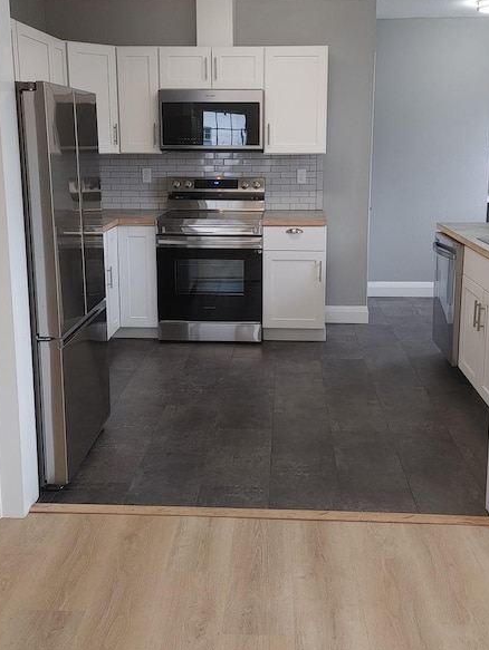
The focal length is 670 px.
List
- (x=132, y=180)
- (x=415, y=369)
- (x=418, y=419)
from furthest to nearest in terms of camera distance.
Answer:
(x=132, y=180)
(x=415, y=369)
(x=418, y=419)

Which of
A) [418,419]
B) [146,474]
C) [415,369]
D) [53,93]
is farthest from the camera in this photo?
[415,369]

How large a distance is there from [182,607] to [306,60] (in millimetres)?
3763

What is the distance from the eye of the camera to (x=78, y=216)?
2903 mm

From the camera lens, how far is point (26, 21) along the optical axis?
15.1 ft

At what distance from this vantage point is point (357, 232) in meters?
5.30

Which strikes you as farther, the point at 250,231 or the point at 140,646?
the point at 250,231

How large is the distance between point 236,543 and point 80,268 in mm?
1329

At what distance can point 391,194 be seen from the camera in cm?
601

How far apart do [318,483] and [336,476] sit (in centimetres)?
10

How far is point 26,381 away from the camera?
267 cm

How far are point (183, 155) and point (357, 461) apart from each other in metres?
3.01

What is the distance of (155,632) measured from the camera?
6.85ft

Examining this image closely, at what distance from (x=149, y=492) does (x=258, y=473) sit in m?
0.49

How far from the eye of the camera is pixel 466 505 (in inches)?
108

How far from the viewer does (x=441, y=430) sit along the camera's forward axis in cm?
345

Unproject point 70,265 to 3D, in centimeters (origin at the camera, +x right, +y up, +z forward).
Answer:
(-73, 25, 283)

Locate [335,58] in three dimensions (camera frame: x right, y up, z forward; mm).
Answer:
(687, 2012, 4924)

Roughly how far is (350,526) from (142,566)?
783 mm

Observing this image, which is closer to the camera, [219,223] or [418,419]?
[418,419]

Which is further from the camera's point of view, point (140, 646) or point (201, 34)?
point (201, 34)

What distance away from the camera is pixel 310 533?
256 centimetres

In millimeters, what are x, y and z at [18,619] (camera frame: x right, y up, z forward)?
(-694, -900, 2149)
